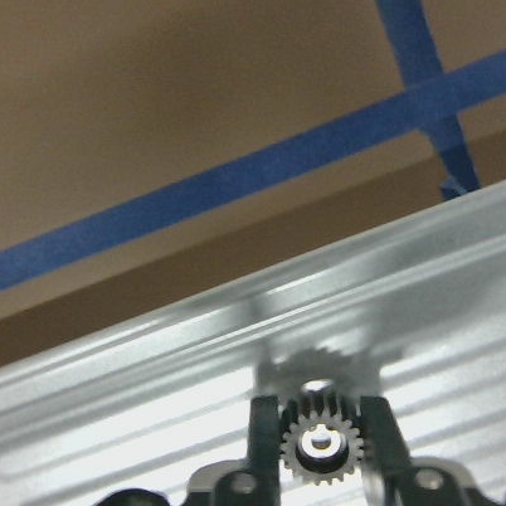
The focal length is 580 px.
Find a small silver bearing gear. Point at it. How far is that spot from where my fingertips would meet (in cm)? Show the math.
Where the fingertips would meet: at (320, 439), depth ≈ 16.0 cm
Small silver bearing gear: at (321, 443), depth ≈ 14.8 cm
Ahead = object depth − fingertip depth = 14.8 − 16.0 = -1.2 cm
Right of the fingertips ≈ 0.0 cm
Down from the fingertips ≈ -0.3 cm
Total distance = √(ahead² + right² + down²) = √((-1.2)² + 0.0² + (-0.3)²) = 1.2 cm
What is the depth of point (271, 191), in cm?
14.8
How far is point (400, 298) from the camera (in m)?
0.151
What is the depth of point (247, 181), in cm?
14.8
